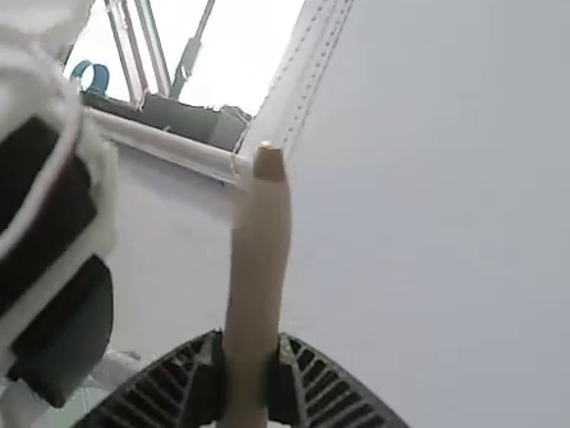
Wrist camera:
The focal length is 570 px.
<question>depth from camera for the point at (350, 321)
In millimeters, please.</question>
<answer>486</answer>
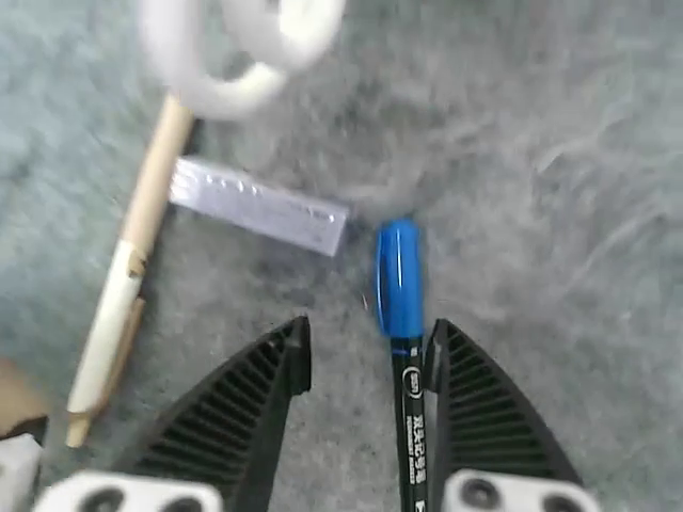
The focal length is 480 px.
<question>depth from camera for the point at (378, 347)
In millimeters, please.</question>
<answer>179</answer>
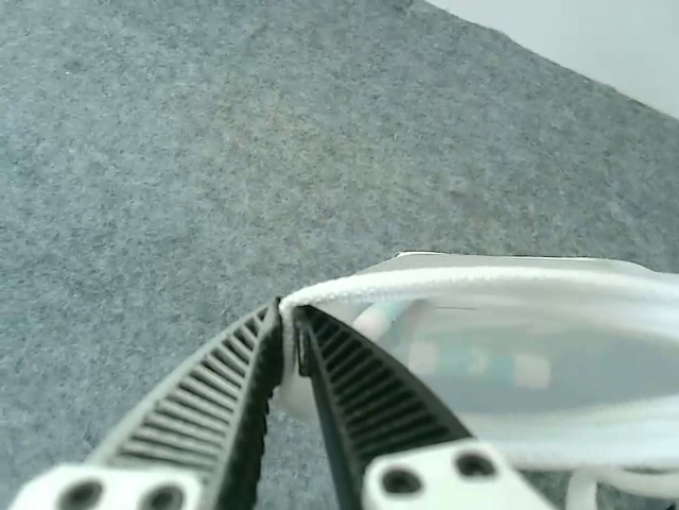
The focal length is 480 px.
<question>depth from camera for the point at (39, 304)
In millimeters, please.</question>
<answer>294</answer>
